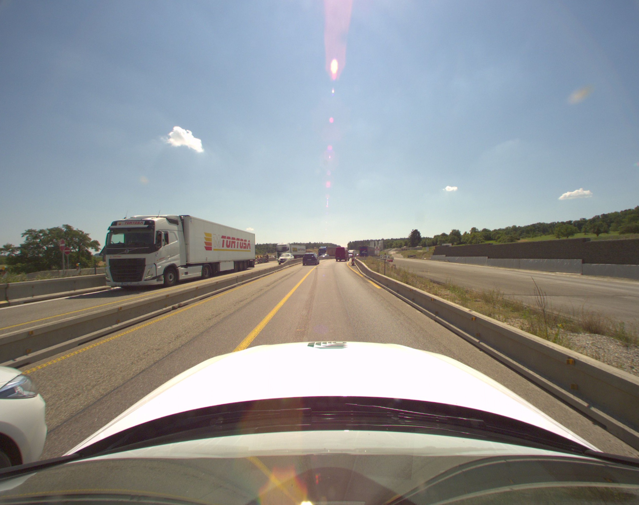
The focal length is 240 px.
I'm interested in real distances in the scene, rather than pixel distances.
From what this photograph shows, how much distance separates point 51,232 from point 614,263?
3739 inches

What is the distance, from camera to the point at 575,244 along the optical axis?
3484 centimetres

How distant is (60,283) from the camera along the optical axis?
10307 mm

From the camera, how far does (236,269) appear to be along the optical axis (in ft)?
73.5

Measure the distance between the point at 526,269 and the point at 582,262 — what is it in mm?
9792

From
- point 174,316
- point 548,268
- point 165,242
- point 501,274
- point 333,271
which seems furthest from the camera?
point 548,268

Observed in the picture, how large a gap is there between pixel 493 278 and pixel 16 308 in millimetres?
35472

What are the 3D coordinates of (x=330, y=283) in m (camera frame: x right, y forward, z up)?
(0.35, 11.79, -1.59)

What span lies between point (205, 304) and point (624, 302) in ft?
76.4

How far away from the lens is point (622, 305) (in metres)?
14.0

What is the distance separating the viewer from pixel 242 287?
11.1m

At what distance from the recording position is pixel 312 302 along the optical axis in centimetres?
720

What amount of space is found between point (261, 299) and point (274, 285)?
3.52 m

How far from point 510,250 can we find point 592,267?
15258 mm

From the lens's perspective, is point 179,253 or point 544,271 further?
point 544,271

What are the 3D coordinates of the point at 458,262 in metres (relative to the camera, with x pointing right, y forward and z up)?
(34.41, 61.17, -2.96)

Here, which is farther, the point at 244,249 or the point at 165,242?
the point at 244,249

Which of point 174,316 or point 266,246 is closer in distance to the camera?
point 174,316

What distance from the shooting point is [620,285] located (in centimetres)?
2231

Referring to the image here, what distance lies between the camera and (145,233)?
12.4 meters

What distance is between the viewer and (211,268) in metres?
17.4

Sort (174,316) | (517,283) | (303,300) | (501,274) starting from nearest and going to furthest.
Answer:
(174,316) → (303,300) → (517,283) → (501,274)

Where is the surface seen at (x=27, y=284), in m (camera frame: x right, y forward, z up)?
(-11.31, 9.13, -1.28)
